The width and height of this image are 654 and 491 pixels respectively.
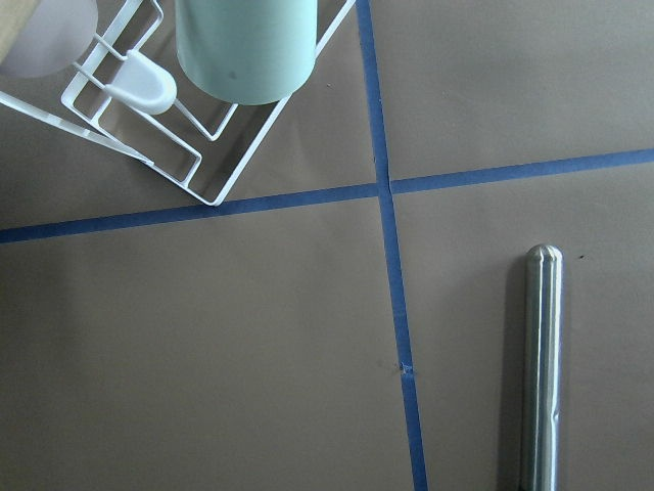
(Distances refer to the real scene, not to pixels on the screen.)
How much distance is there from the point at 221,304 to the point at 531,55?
287mm

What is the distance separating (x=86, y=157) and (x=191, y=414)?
20.3 cm

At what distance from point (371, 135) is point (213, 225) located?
13.2cm

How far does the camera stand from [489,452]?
349 mm

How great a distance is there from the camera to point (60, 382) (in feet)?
1.146

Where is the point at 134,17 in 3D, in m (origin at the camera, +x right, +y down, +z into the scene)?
(-0.137, -0.163, 0.336)

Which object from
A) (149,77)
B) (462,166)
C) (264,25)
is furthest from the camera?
(462,166)

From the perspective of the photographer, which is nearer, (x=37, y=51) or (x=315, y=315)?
(x=37, y=51)

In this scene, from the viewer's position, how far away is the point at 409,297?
34.6cm

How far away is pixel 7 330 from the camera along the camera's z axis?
1.143 ft

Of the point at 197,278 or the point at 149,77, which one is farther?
the point at 197,278

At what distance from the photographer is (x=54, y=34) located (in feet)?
0.789

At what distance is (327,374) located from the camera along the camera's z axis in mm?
348

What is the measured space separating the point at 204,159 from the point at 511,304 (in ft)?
0.806

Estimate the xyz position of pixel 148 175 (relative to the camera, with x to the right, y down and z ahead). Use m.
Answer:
(-0.129, -0.053, 0.344)

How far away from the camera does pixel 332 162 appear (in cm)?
34.3

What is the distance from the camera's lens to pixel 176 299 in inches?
13.66

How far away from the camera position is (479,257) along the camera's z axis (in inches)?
13.58

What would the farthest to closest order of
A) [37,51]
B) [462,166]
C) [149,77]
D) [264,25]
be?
[462,166] > [37,51] > [264,25] > [149,77]

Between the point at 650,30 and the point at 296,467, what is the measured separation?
408 millimetres

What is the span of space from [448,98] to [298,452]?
11.00 inches

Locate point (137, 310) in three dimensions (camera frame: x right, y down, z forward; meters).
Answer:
(-0.139, 0.045, 0.347)

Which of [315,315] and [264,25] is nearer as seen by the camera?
[264,25]
